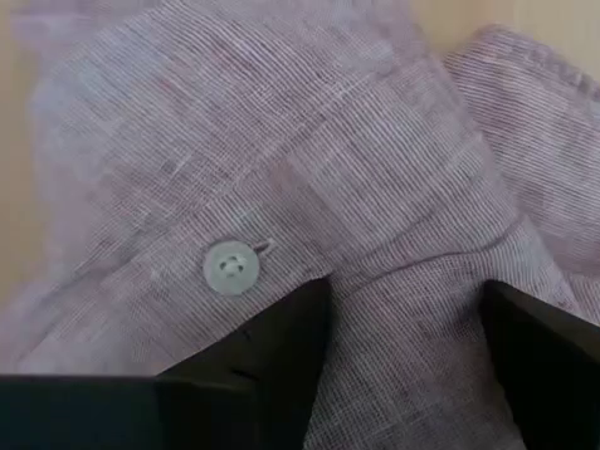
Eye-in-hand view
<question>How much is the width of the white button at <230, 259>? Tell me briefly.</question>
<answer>Just about 0.015 m.</answer>
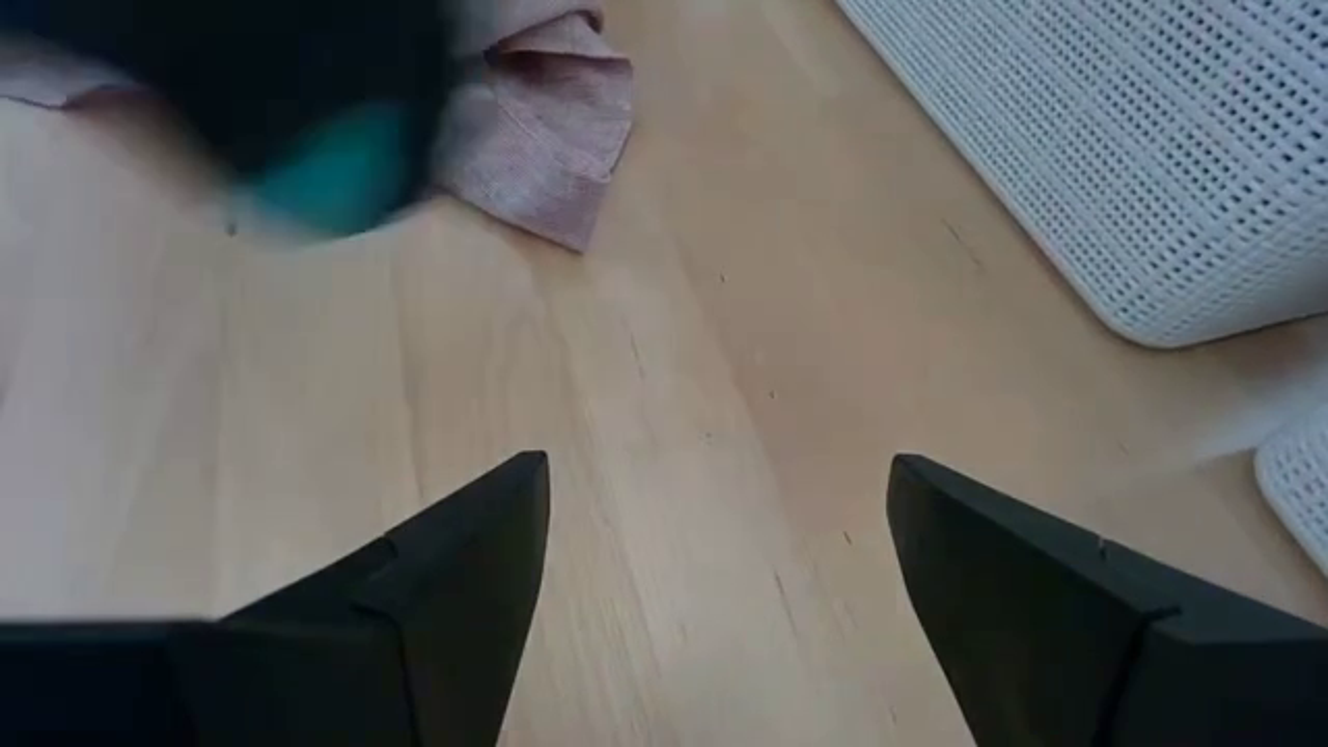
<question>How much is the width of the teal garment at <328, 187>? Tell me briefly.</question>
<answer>Just about 0.052 m.</answer>
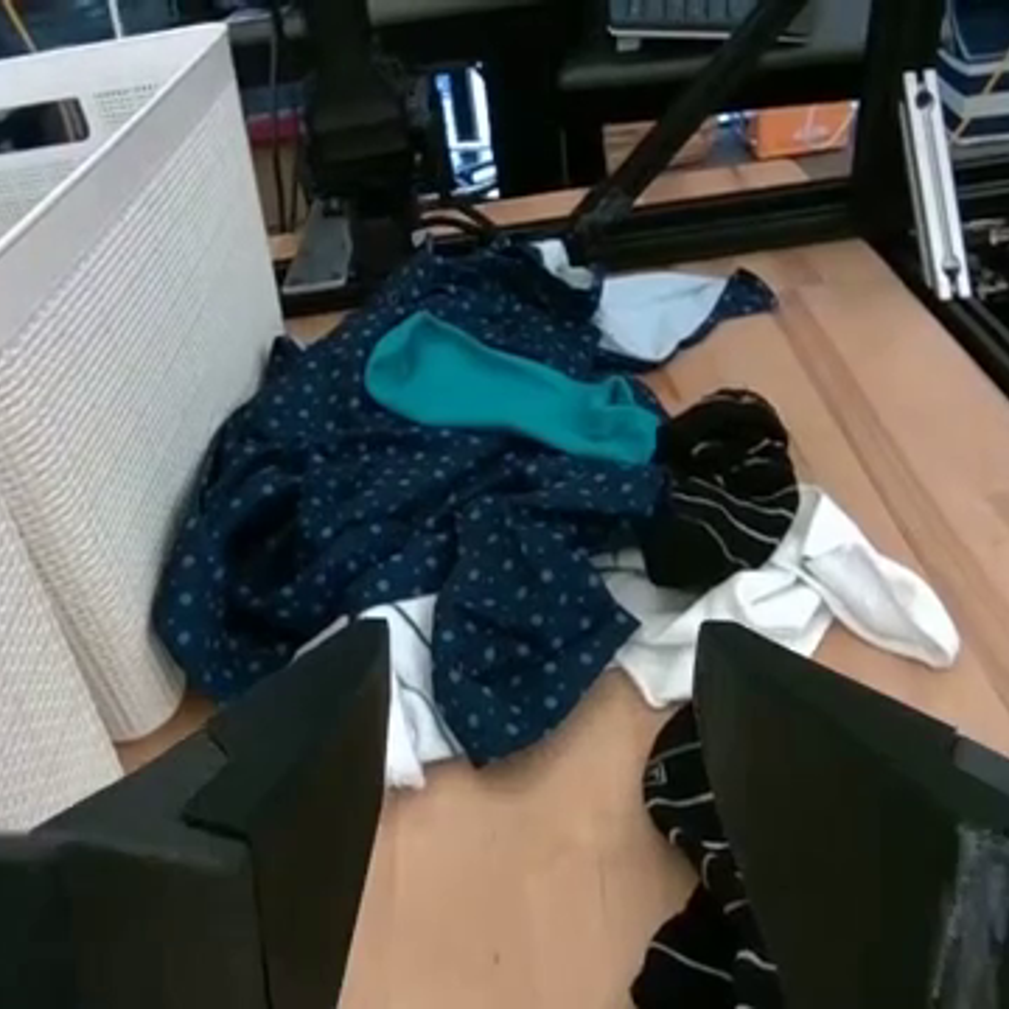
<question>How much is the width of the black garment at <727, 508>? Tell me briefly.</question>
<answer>Just about 0.064 m.</answer>
